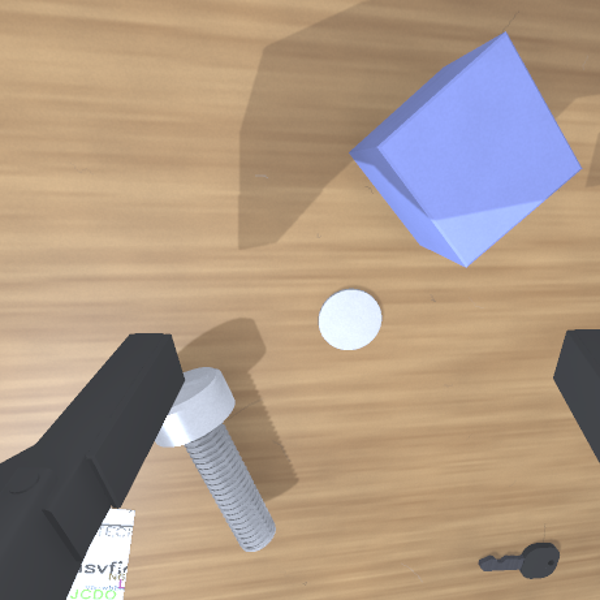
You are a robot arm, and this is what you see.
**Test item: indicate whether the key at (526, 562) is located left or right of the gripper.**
right

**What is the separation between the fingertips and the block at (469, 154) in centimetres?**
6.2 cm

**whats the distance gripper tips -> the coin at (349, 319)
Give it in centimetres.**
5.6 cm

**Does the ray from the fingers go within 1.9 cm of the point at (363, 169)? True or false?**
false

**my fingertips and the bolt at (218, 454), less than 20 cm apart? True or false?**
true

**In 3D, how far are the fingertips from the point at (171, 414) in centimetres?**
7.0 cm

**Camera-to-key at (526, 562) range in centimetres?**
23.3 cm

